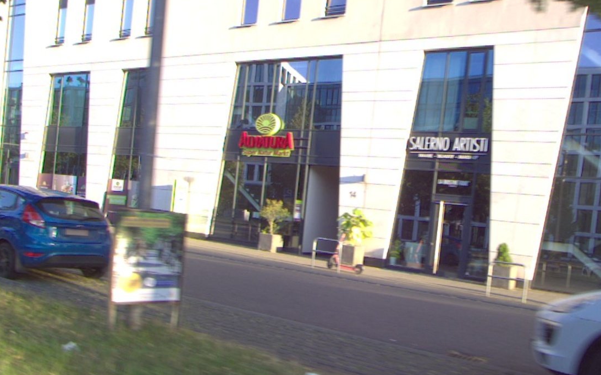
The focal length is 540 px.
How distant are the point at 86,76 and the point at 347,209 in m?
15.9

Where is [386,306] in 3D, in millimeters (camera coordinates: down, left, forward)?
(2187, -1660, 10163)

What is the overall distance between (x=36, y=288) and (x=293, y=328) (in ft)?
11.8

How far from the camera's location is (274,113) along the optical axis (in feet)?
68.9

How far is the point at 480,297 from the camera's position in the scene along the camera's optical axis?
12.2 m

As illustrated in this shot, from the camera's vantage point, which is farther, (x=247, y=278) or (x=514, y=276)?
(x=514, y=276)

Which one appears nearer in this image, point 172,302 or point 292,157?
point 172,302

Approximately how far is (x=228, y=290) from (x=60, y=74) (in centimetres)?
2200

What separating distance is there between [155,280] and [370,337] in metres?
3.22

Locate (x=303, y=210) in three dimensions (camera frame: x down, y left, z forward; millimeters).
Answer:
(812, -132, 19623)

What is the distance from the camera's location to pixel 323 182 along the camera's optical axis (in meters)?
20.7

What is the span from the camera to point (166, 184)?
23.6m

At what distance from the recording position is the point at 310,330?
7.31 m

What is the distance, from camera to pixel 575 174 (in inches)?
685

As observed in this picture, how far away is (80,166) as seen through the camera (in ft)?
89.9

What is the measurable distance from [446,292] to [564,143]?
5.98m

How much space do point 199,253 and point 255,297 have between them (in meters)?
7.45

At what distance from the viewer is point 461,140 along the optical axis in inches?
648

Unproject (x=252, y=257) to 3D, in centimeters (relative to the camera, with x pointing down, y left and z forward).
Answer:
(213, 146, 1701)

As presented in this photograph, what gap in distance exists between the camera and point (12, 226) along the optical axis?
887 cm

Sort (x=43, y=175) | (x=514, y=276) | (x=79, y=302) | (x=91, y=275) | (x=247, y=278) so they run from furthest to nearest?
(x=43, y=175), (x=514, y=276), (x=247, y=278), (x=91, y=275), (x=79, y=302)

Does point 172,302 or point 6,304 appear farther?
point 6,304

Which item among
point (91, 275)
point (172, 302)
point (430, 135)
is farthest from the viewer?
point (430, 135)
